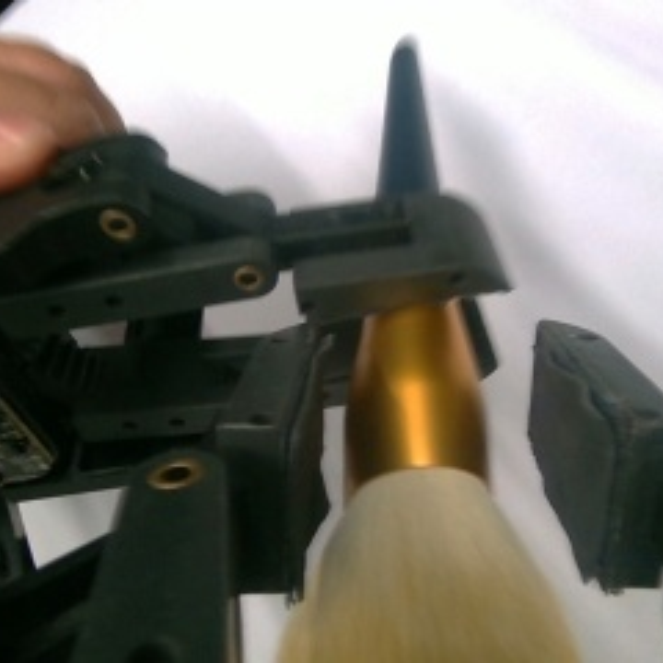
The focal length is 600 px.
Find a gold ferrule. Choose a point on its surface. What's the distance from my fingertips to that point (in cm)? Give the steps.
Where the fingertips would meet: at (424, 366), depth ≈ 11.2 cm
Gold ferrule: at (412, 407), depth ≈ 8.6 cm
Ahead = object depth - fingertip depth = 8.6 - 11.2 = -2.6 cm
Right of the fingertips ≈ -0.4 cm
Down from the fingertips ≈ 0.4 cm
Straight-line distance = sqrt(ahead^2 + right^2 + down^2) = sqrt((-2.6)^2 + (-0.4)^2 + 0.4^2) = 2.7 cm
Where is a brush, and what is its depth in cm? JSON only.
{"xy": [429, 587], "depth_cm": 6.9}
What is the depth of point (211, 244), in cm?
10.5
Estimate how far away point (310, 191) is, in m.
0.22
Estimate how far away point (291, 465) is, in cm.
6.8
